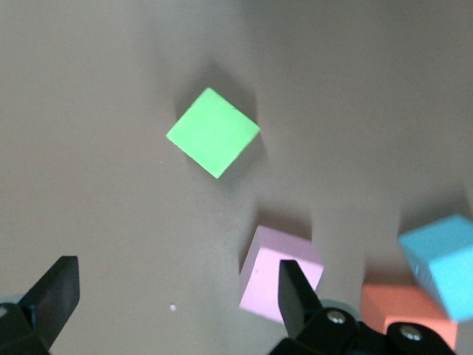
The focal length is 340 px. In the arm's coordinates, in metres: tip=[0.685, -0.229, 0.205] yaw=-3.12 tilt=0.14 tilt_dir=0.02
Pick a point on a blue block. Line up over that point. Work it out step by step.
Blue block: pixel (441, 250)
Spot straight below the gripper: (219, 188)
Error right in the picture ~ 0.203 m
Error up in the picture ~ -0.046 m
Picture right, in the arm's axes = (cos(yaw), sin(yaw)) = (cos(-3.12), sin(-3.12)) = (-1.000, -0.022)
Picture up, in the arm's axes = (-sin(yaw), cos(yaw)) = (0.022, -1.000)
Move = error right * picture right + error up * picture up = 0.203 * (-1.000, -0.022) + (-0.046) * (0.022, -1.000) = (-0.204, 0.042) m
New position = tip + move = (0.685, -0.229) + (-0.204, 0.042) = (0.481, -0.187) m
Length of the move = sqrt((-0.204)**2 + 0.042**2) = 0.208 m
Lined up before moving (within 0.02 m)? 0.208 >= 0.02, so no
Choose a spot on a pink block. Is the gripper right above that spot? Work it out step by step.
Pink block: pixel (273, 245)
Spot straight below the gripper: (219, 188)
Error right in the picture ~ 0.055 m
Error up in the picture ~ -0.046 m
Picture right, in the arm's axes = (cos(yaw), sin(yaw)) = (cos(-3.12), sin(-3.12)) = (-1.000, -0.022)
Picture up, in the arm's axes = (-sin(yaw), cos(yaw)) = (0.022, -1.000)
Move = error right * picture right + error up * picture up = 0.055 * (-1.000, -0.022) + (-0.046) * (0.022, -1.000) = (-0.056, 0.045) m
New position = tip + move = (0.685, -0.229) + (-0.056, 0.045) = (0.629, -0.184) m
Length of the move = sqrt((-0.056)**2 + 0.045**2) = 0.072 m
Lined up (within 0.02 m)? 0.072 >= 0.02, so no
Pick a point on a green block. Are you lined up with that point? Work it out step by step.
Green block: pixel (213, 131)
Spot straight below the gripper: (219, 188)
Error right in the picture ~ 0.000 m
Error up in the picture ~ 0.064 m
Picture right, in the arm's axes = (cos(yaw), sin(yaw)) = (cos(-3.12), sin(-3.12)) = (-1.000, -0.022)
Picture up, in the arm's axes = (-sin(yaw), cos(yaw)) = (0.022, -1.000)
Move = error right * picture right + error up * picture up = 0.000 * (-1.000, -0.022) + 0.064 * (0.022, -1.000) = (0.001, -0.064) m
New position = tip + move = (0.685, -0.229) + (0.001, -0.064) = (0.686, -0.293) m
Length of the move = sqrt(0.001**2 + (-0.064)**2) = 0.064 m
Lined up (within 0.02 m)? 0.064 >= 0.02, so no
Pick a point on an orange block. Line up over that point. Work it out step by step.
Orange block: pixel (386, 304)
Spot straight below the gripper: (219, 188)
Error right in the picture ~ 0.166 m
Error up in the picture ~ -0.110 m
Picture right, in the arm's axes = (cos(yaw), sin(yaw)) = (cos(-3.12), sin(-3.12)) = (-1.000, -0.022)
Picture up, in the arm's axes = (-sin(yaw), cos(yaw)) = (0.022, -1.000)
Move = error right * picture right + error up * picture up = 0.166 * (-1.000, -0.022) + (-0.110) * (0.022, -1.000) = (-0.168, 0.106) m
New position = tip + move = (0.685, -0.229) + (-0.168, 0.106) = (0.517, -0.123) m
Length of the move = sqrt((-0.168)**2 + 0.106**2) = 0.199 m
Lined up before moving (within 0.02 m)? 0.199 >= 0.02, so no
